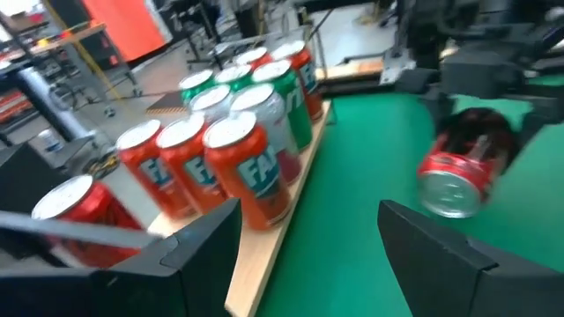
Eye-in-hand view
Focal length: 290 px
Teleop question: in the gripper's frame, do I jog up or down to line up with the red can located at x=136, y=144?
down

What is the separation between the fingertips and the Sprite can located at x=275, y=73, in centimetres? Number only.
28.1

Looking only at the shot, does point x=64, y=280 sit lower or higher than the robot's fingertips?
lower

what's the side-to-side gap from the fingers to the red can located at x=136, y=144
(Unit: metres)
0.175 left

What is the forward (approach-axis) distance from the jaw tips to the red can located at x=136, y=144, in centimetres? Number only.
20.4

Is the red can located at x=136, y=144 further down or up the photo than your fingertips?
up

